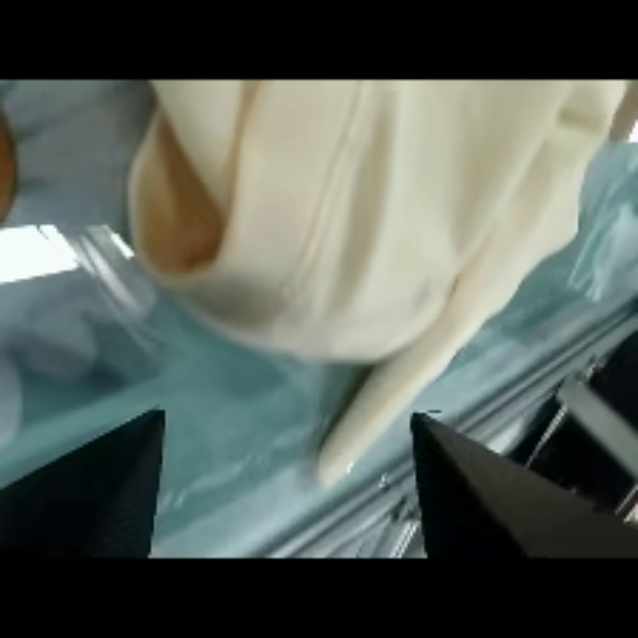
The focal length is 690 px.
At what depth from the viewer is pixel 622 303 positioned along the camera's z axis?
0.557m

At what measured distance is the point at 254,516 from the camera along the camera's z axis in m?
0.276

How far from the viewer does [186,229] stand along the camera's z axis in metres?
0.160

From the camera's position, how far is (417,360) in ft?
0.901

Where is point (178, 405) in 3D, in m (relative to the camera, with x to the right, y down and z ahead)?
(-0.034, 0.022, 0.198)

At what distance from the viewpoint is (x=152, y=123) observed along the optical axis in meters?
0.139

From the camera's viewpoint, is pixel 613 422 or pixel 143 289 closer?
pixel 143 289

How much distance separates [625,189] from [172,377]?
0.322 m

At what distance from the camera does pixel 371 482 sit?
35.3 cm

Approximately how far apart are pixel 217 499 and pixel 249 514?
1.14 inches

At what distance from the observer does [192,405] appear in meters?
0.203

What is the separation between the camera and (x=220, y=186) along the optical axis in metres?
0.155

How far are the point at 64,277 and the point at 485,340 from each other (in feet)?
0.872

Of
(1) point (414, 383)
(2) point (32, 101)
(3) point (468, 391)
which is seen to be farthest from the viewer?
(3) point (468, 391)

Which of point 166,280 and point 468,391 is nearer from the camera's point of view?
point 166,280

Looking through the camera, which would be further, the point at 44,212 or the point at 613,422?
the point at 613,422

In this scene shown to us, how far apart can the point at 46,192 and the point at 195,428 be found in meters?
0.099

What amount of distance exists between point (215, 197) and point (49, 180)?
0.126ft

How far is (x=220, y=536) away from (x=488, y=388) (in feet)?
0.720

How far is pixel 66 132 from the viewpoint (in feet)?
0.422

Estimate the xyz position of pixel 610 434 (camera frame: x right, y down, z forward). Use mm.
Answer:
(224, 75, 489)

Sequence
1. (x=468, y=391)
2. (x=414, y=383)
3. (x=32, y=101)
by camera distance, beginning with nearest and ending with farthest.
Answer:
(x=32, y=101)
(x=414, y=383)
(x=468, y=391)

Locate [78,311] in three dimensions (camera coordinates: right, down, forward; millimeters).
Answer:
(-49, -4, 153)
